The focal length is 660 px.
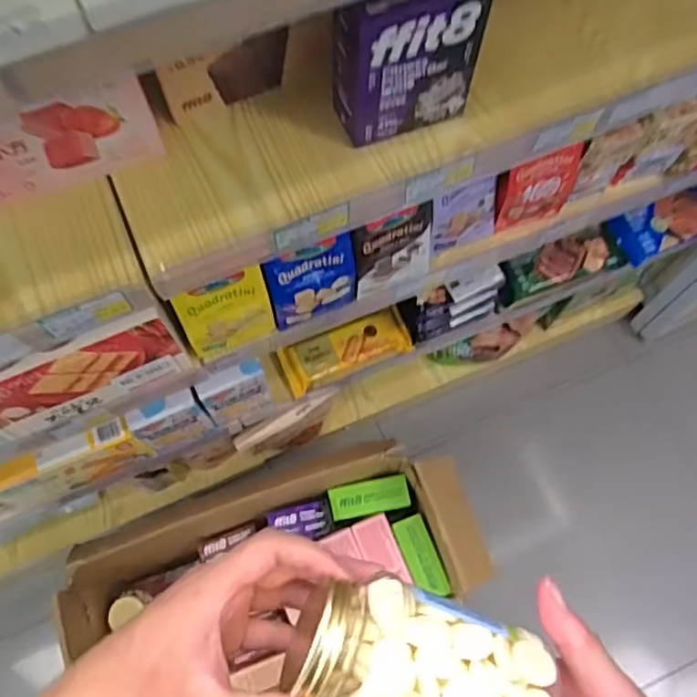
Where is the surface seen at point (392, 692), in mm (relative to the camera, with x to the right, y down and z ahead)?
(21, 162, 309)

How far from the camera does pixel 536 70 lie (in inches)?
24.60

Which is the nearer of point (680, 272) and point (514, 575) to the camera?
point (680, 272)

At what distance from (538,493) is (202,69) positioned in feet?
5.260

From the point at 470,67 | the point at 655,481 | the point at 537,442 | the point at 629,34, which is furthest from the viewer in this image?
the point at 537,442

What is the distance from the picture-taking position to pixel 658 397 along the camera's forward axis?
1584 mm

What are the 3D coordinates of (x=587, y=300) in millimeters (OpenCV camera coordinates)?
(486, -98, 1343)

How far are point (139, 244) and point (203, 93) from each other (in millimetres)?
147

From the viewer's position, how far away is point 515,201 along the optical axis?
30.55 inches

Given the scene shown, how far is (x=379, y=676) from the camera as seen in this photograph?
0.312m

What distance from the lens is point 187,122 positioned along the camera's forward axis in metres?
0.593

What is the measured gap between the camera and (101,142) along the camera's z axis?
1.784ft

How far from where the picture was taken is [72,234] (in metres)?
0.564

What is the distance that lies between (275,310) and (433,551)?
0.596 m

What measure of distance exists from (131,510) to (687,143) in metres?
1.130

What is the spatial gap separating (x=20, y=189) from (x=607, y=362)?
4.746 ft

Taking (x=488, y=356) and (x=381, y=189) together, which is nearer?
(x=381, y=189)

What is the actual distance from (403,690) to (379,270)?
1.641 ft

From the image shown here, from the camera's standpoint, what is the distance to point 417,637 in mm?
323

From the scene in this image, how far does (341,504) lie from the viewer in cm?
114.0

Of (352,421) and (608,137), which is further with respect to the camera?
(352,421)

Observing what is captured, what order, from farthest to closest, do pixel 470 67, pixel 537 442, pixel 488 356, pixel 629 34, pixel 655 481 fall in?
pixel 537 442, pixel 655 481, pixel 488 356, pixel 629 34, pixel 470 67

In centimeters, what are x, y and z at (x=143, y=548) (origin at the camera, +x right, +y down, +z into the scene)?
(-33.3, 32.6, 107.2)
